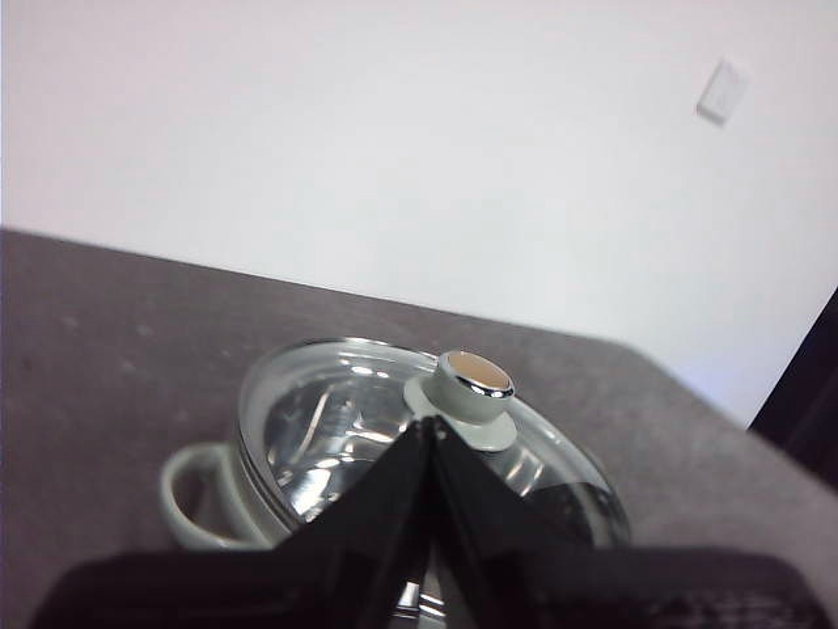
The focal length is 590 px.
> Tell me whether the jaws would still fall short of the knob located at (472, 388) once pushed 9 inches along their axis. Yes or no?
No
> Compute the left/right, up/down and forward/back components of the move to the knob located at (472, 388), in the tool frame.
Right: 0.9 inches / down: 3.0 inches / forward: 6.6 inches
